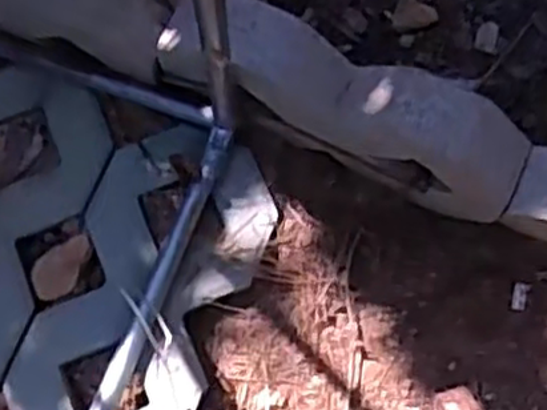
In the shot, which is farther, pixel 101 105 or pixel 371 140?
pixel 101 105

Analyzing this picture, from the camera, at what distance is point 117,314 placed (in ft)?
3.02

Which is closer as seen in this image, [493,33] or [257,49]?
[257,49]

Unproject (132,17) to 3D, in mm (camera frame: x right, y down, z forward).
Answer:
(-145, -192, 902)

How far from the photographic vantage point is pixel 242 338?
0.94 meters

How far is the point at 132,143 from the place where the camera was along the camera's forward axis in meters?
0.96

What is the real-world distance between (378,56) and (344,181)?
0.15 m

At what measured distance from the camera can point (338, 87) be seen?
0.86 m

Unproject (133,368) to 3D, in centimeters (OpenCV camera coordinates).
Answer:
(-14.0, 16.3, 88.3)

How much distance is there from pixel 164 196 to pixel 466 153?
326 mm

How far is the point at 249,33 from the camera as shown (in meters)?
0.83

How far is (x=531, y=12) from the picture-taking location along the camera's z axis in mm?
995

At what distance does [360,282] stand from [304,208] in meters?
0.10

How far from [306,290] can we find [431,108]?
25.3cm

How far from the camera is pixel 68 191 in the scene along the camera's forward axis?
95.1cm

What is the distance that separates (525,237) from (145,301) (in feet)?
1.35

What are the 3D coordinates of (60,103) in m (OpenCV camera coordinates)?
(-0.233, -0.112, 0.968)

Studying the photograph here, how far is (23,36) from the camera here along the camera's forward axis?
94.0 cm

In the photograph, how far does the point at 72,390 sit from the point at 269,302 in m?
0.22

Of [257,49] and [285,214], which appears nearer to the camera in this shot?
[257,49]

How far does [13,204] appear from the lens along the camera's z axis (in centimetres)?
95.0
